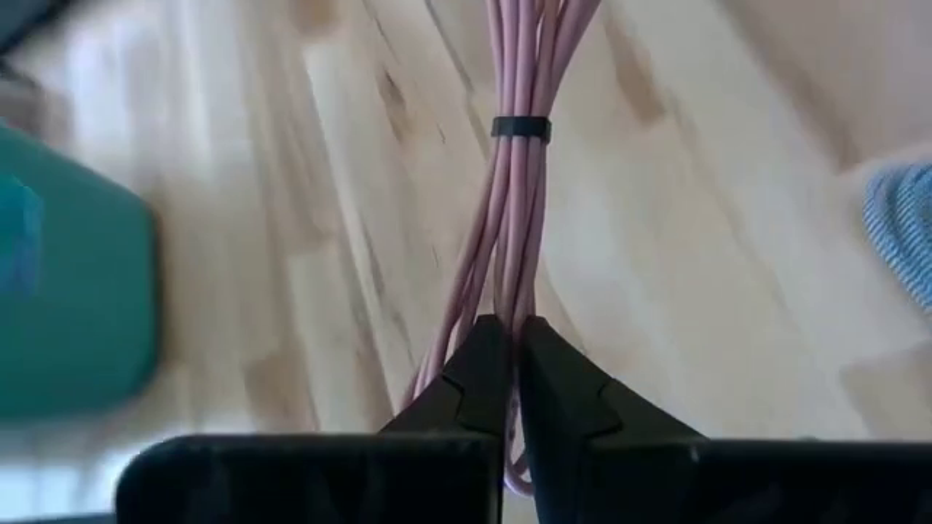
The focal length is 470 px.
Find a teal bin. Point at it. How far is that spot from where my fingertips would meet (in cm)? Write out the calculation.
Where the fingertips would meet: at (513, 348), depth ≈ 11.0 cm
Teal bin: at (79, 300), depth ≈ 25.3 cm
Ahead = object depth − fingertip depth = 25.3 − 11.0 = 14.3 cm
Right of the fingertips ≈ -22.2 cm
Down from the fingertips ≈ -0.1 cm
Straight-line distance = √(ahead² + right² + down²) = √(14.3² + (-22.2)² + (-0.1)²) = 26.4 cm
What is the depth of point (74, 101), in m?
0.40
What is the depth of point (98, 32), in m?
0.42
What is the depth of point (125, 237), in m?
0.30
